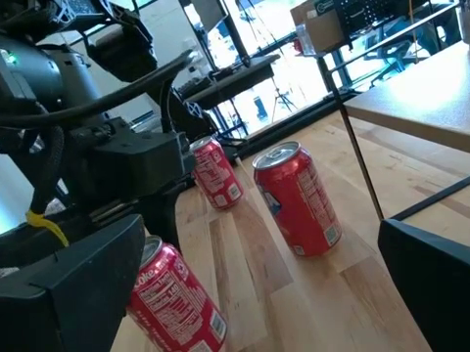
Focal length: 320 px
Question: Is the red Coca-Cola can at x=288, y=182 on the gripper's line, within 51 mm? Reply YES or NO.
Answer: NO.

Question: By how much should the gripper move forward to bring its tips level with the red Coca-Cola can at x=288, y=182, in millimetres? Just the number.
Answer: 203

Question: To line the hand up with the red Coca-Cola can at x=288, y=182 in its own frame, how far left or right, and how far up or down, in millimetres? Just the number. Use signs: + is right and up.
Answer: 38, -62

